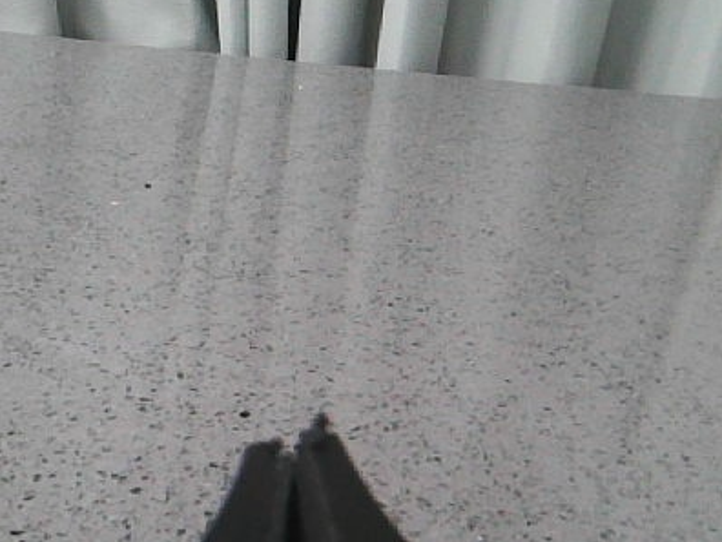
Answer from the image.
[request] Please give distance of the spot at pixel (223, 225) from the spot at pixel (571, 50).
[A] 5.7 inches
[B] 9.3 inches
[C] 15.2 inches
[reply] C
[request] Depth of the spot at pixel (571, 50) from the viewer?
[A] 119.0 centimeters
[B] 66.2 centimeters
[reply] B
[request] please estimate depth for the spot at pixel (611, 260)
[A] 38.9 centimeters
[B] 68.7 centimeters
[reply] A
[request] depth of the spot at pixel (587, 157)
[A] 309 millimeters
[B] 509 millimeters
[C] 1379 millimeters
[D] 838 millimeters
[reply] B
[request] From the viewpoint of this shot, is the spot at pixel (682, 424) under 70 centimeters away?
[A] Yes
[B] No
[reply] A
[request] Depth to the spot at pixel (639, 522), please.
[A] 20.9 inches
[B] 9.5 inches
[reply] B
